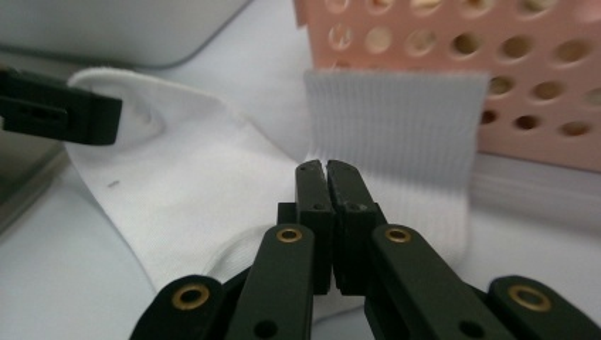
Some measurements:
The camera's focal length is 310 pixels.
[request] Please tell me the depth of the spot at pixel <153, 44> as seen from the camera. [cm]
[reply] approx. 20.8 cm
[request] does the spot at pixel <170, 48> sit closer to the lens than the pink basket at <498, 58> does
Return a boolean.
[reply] false
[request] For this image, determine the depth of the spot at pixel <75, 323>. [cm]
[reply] approx. 11.8 cm
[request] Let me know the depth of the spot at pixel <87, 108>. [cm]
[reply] approx. 13.4 cm
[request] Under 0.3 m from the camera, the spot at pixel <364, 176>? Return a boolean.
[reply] true
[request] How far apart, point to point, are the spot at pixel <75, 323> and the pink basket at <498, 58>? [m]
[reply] approx. 0.183 m
